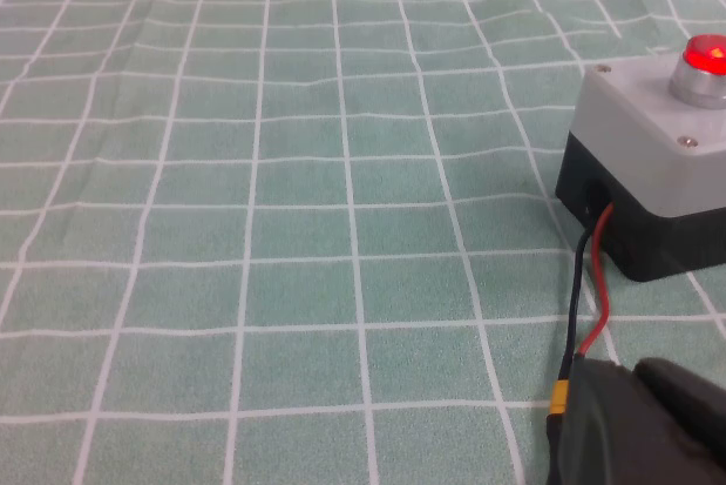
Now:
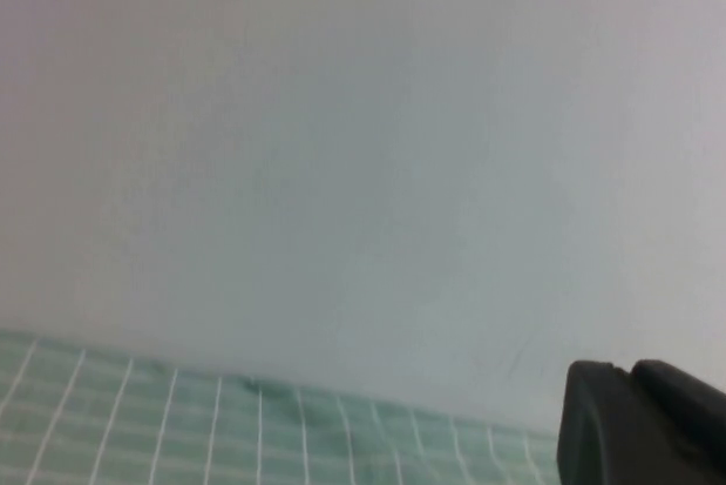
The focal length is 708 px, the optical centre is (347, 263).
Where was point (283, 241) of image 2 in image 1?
out of view
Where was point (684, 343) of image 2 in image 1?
out of view
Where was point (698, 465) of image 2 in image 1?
on the gripper
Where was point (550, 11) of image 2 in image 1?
out of view
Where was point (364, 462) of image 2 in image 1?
out of view
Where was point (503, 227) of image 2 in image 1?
out of view
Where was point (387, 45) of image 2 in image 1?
out of view
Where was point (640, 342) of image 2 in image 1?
out of view
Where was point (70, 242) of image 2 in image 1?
out of view
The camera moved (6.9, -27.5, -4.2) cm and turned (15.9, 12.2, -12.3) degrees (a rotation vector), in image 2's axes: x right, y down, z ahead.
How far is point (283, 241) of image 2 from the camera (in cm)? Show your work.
In image 1: out of view, so can't triangulate
Depth by eye ≈ 70.4 cm
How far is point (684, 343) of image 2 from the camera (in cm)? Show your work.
In image 1: out of view, so can't triangulate
Depth by eye ≈ 81.5 cm
